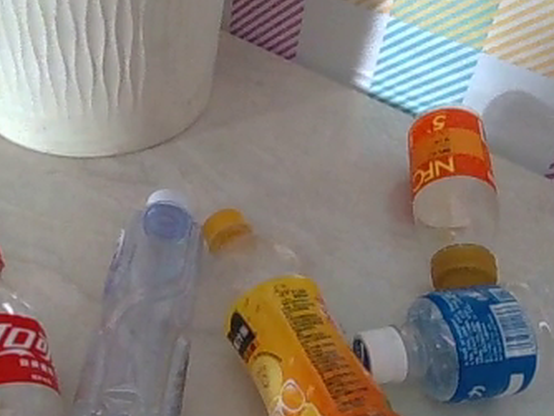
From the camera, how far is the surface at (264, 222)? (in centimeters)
Roughly 50 cm from the viewpoint.
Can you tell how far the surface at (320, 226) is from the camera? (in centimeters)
The camera is 50 cm from the surface at (320, 226).
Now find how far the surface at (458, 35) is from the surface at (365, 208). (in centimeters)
It's about 18 cm.
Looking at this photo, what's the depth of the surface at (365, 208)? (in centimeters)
Somewhere near 53 cm.
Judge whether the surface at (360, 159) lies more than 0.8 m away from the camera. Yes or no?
No.
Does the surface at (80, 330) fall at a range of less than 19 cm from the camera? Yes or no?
No.
